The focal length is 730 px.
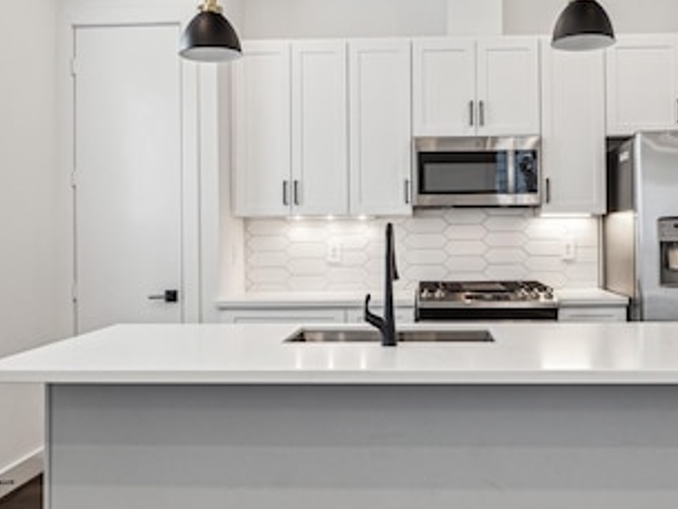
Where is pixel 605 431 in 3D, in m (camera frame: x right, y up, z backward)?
(0.80, -0.53, -2.13)

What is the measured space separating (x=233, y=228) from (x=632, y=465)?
8.94ft

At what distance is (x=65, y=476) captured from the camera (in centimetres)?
234

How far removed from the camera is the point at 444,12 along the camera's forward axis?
441 centimetres

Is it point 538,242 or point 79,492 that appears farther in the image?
point 538,242

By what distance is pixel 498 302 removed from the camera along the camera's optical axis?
376 centimetres

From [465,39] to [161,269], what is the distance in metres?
2.11

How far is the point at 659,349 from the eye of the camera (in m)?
2.11

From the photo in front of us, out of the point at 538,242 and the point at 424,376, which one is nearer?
the point at 424,376

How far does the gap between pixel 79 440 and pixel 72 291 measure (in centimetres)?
186

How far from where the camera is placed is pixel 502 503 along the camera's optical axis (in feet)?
7.17

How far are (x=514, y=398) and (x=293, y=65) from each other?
2.63 metres

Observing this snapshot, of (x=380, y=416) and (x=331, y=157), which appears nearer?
(x=380, y=416)

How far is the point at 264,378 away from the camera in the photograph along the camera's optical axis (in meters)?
1.97

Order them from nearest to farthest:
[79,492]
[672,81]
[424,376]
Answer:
[424,376] < [79,492] < [672,81]

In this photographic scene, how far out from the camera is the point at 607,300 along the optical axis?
3.75 metres

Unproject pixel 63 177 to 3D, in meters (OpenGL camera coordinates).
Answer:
(-1.45, 0.42, -4.02)

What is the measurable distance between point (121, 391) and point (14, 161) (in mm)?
1836

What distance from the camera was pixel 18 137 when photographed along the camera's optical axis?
145 inches

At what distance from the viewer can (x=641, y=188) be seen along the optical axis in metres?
3.57

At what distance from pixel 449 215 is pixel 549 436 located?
241 centimetres

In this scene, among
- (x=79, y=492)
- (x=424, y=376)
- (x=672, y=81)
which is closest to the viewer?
(x=424, y=376)

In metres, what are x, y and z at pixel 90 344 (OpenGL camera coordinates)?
(-0.79, -0.29, -2.43)
